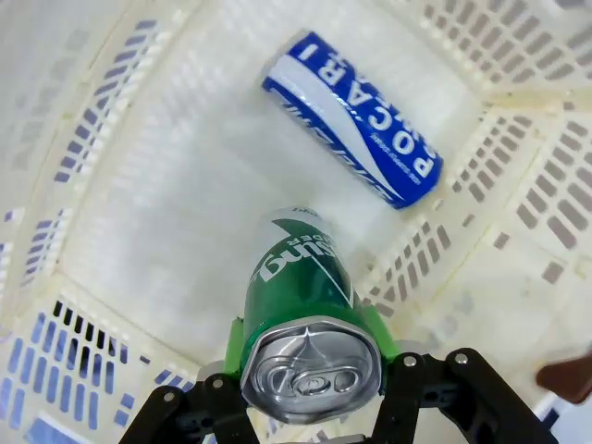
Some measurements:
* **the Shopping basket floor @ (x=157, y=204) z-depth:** 24.8 cm
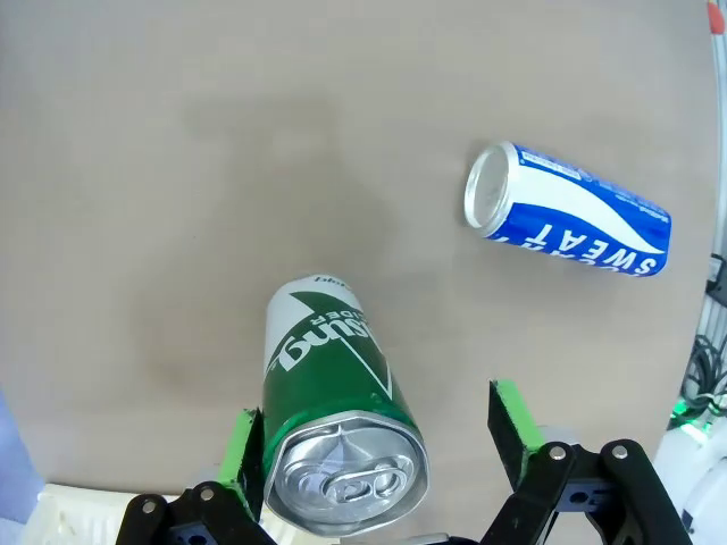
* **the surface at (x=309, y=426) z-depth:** 11.0 cm
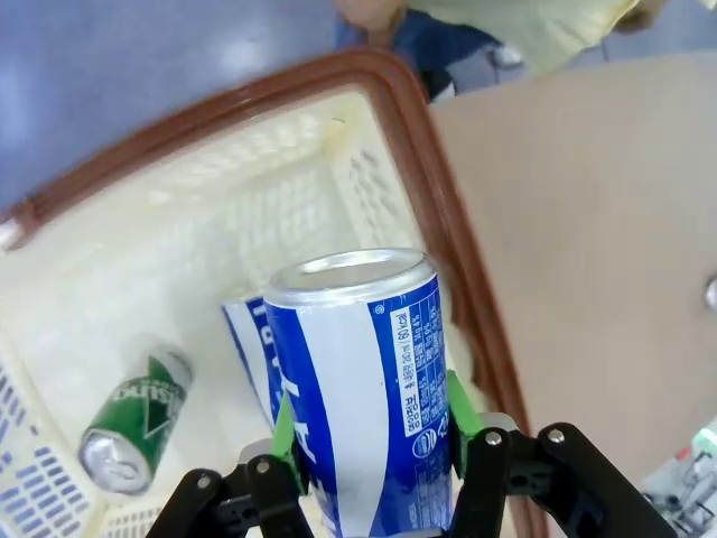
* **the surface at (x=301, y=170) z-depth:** 31.3 cm
